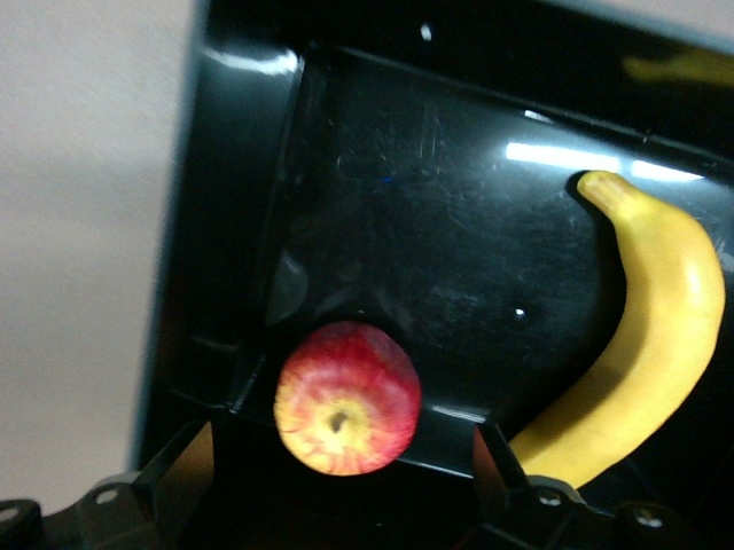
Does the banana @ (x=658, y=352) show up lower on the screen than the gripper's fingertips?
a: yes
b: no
b
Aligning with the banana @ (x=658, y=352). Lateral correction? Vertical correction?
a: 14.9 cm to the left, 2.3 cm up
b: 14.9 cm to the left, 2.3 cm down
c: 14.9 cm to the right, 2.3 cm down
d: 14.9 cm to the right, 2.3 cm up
d
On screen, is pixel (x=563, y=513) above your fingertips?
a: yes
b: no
b
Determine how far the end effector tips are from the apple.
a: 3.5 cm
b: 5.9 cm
a
